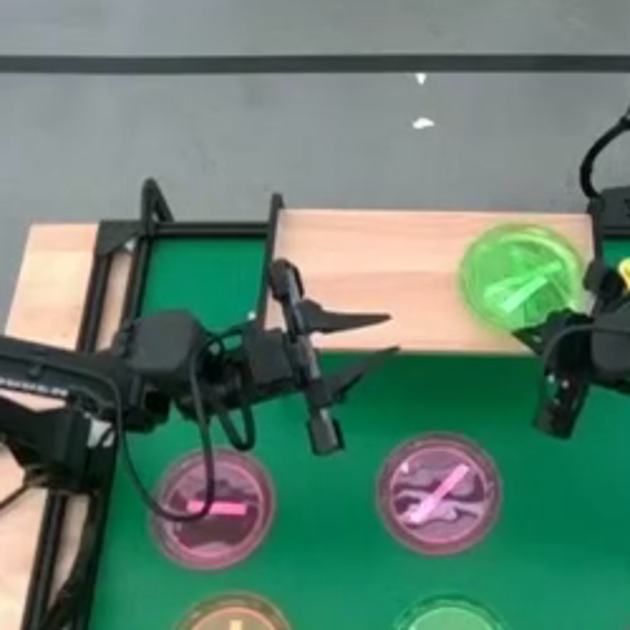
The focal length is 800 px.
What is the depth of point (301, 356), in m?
0.73
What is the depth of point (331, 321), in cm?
72.6
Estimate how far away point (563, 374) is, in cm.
74.4
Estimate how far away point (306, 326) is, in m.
0.73
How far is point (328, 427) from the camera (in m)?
0.71
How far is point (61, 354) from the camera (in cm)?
72.7
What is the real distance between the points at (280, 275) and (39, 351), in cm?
22.7
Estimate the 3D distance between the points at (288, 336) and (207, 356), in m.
0.07
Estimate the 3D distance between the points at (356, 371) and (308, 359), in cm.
5.0
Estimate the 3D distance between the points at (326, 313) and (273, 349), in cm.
7.6
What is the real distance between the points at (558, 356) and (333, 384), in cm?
20.7
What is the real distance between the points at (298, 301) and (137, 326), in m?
0.14
